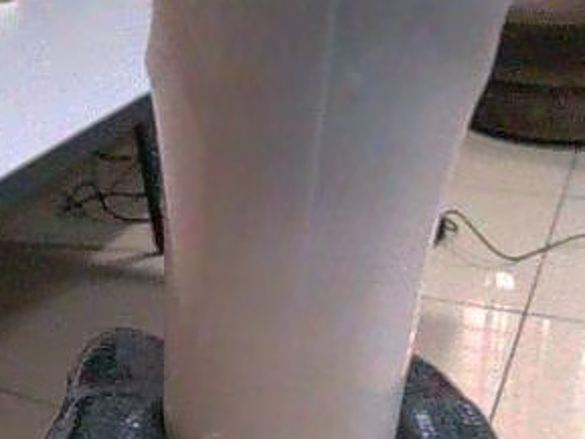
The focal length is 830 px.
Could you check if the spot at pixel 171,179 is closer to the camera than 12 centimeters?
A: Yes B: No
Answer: A
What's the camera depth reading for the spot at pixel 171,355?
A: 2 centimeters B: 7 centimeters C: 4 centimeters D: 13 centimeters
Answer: B
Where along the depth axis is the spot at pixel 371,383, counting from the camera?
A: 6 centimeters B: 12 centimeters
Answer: A
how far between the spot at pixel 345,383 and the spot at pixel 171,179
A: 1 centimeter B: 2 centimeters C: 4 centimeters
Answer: B
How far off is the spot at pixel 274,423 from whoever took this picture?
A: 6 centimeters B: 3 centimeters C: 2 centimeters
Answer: A
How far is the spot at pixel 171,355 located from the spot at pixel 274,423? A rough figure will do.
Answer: 1 centimeter.
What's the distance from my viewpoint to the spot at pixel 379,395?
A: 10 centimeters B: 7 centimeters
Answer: B
